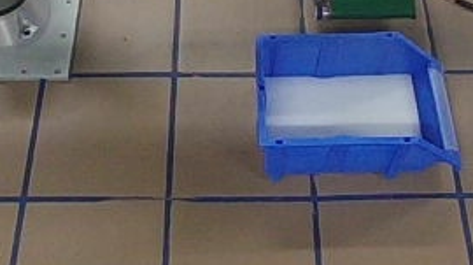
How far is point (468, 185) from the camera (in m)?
1.07
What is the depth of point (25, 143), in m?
1.12
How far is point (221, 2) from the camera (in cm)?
126.1
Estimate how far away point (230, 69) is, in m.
1.19
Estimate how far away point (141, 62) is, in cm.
119.7
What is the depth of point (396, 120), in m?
1.09
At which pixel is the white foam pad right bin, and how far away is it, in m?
(298, 106), 1.114 m
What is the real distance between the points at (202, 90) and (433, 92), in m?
0.40
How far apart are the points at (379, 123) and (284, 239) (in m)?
0.25
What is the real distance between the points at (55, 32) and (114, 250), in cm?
44.0
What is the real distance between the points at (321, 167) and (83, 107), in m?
0.43
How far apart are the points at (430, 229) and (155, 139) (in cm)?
47.8
